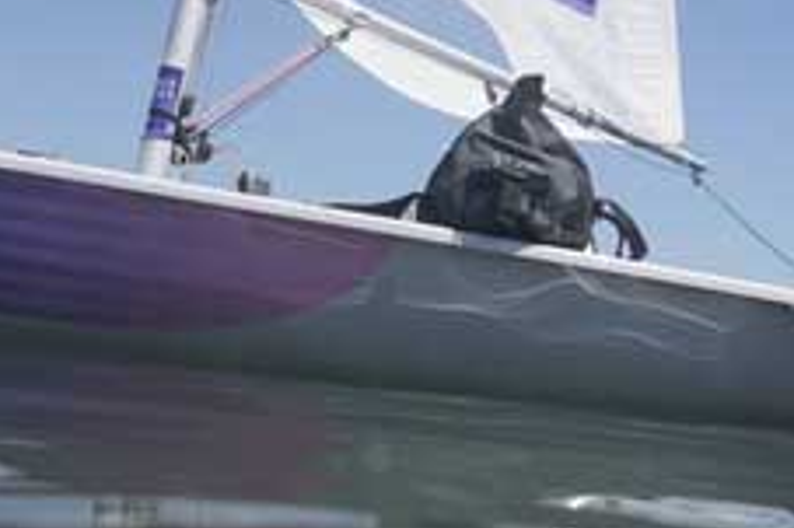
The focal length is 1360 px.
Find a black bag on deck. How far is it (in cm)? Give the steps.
Location: (515, 183)
Edge pixels: (344, 204), (645, 236)
Span in pixels = sqrt((645 - 344)^2 + (236 - 204)^2) = 303 px
Physical span ≈ 59.3 cm
Depth = focal length * physical span / span in pixels = 1360 * 59.3 / 303 = 266.2 cm
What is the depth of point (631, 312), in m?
2.711
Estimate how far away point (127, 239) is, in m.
2.525
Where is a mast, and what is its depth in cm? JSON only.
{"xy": [187, 26], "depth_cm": 337.1}
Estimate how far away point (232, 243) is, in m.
2.548
